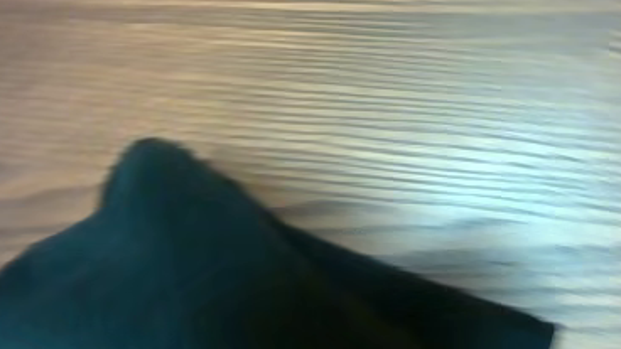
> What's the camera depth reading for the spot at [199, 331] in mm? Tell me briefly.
190 mm.
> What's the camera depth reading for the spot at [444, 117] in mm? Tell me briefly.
249 mm.
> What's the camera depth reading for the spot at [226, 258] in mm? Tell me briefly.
216 mm.
